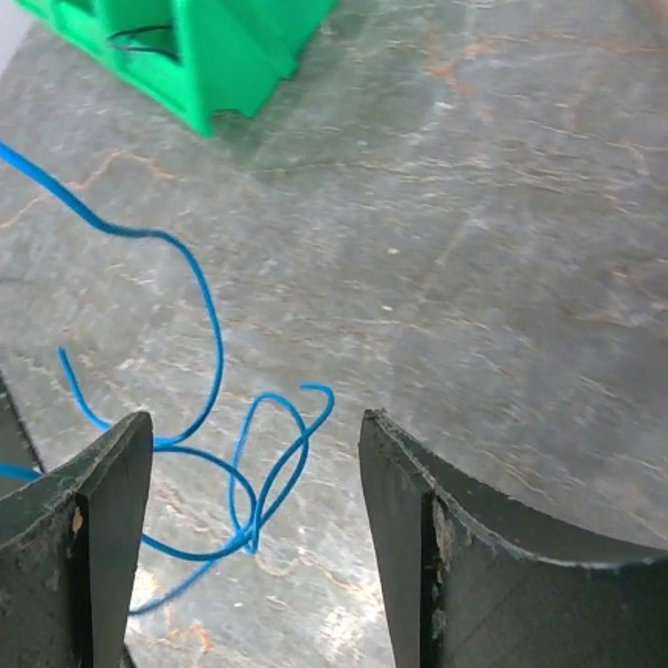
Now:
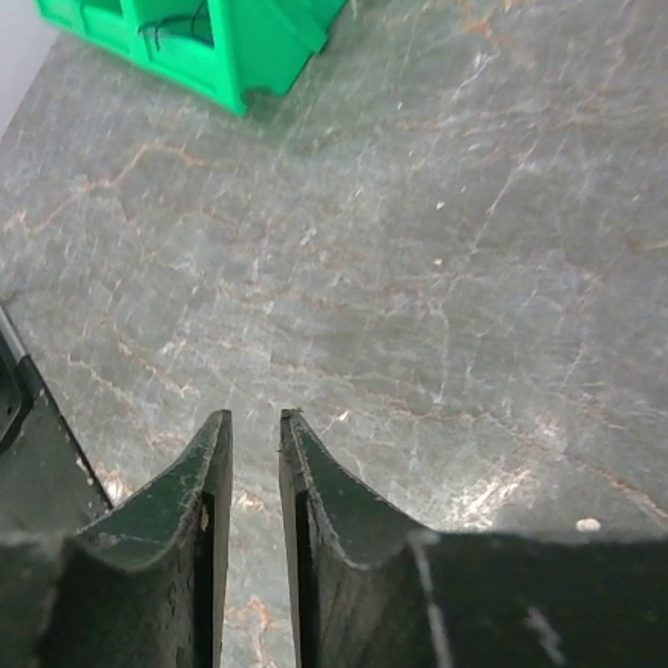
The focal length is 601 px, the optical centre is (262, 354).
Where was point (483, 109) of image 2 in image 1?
[440, 158]
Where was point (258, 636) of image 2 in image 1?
[197, 659]
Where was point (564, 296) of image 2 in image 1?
[501, 357]
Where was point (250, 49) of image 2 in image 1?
[218, 74]
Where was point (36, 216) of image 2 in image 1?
[4, 211]
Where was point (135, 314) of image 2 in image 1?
[97, 326]
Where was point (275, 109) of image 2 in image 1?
[243, 130]
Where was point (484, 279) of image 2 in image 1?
[429, 331]
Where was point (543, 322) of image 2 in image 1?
[479, 380]
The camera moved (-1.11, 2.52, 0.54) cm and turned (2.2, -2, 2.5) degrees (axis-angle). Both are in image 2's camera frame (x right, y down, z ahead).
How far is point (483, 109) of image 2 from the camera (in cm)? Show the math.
Same point in image 1: (440, 158)
Lens distortion: small
With the camera's turn undone = (440, 158) rotated by (-2.2, 2, -2.5) degrees = (453, 173)
Shift in y = 173 - 109 = 64 px
Pixels from centre = 173 - 354 = -181 px
Depth = (focal length * move down - pixels from centre * move ahead) / shift = (601 * 2.52 - (-181) * 0.54) / 64 = (1514.52 - (-97.74)) / 64 = 1612.26 / 64 = 25.2 cm
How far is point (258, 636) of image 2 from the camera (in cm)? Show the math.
Same point in image 1: (197, 659)
Lens distortion: small
With the camera's turn undone = (197, 659) rotated by (-2.2, 2, -2.5) degrees = (231, 690)
Shift in y = 690 - 636 = 54 px
Pixels from centre = 690 - 354 = 336 px
Depth = (focal length * move down - pixels from centre * move ahead) / shift = (601 * 2.52 - 336 * 0.54) / 54 = (1514.52 - 181.44) / 54 = 1333.08 / 54 = 24.7 cm
